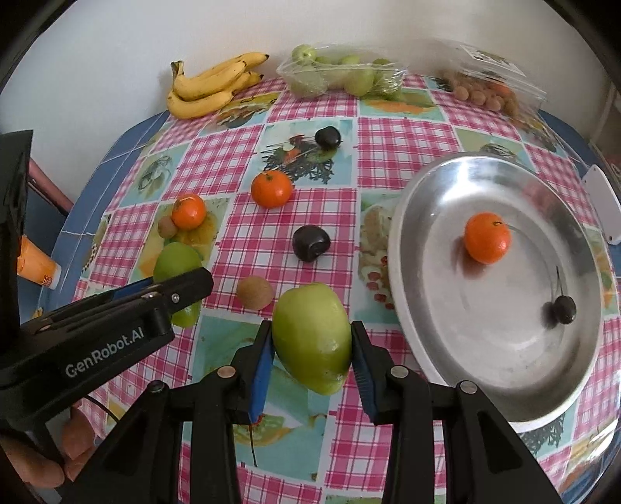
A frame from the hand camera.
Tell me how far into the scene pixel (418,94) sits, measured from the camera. Somewhere near 27.2 centimetres.
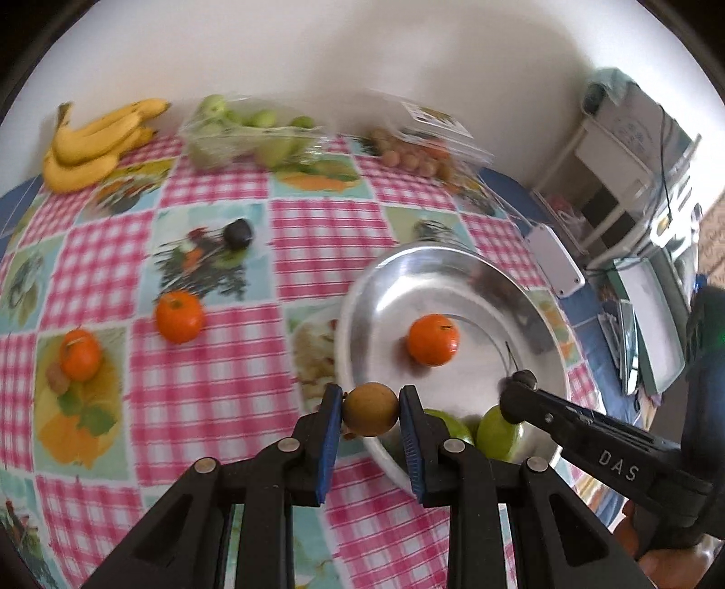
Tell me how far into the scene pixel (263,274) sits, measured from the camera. Somewhere near 21.7 centimetres.
